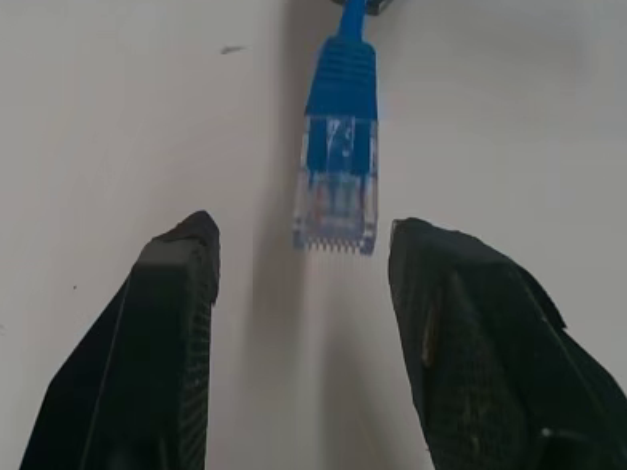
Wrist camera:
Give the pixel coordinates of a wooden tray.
I can't see the wooden tray here.
Can you see a plug?
yes
